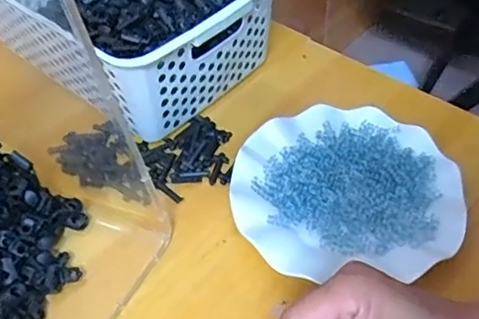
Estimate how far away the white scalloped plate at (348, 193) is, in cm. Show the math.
Edges: (229, 193), (464, 193)
Physical size ≈ 19.8 cm
Size in the image = 464 − 229 = 235 px
Focal length ≈ 560 px
Depth = focal length × physical size ÷ size in the image = 560 × 19.8 ÷ 235 = 47.2 cm
